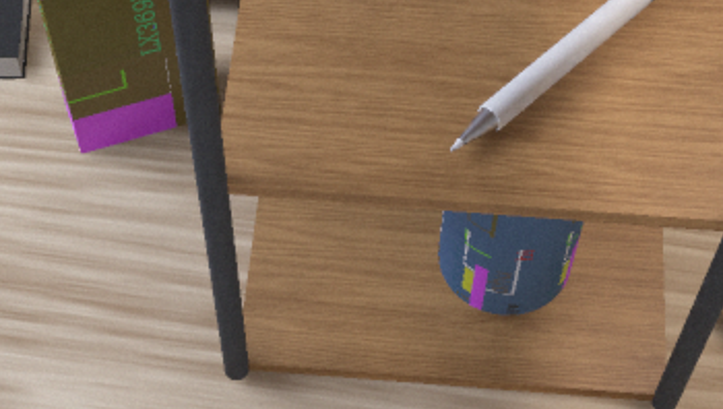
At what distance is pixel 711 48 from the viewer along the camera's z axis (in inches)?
28.38

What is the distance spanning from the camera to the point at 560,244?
0.792 metres

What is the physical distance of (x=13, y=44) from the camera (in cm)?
93.2

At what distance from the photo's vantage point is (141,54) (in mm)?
859

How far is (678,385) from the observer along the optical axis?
0.799m

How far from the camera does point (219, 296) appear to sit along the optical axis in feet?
2.477

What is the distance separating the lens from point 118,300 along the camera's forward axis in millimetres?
865
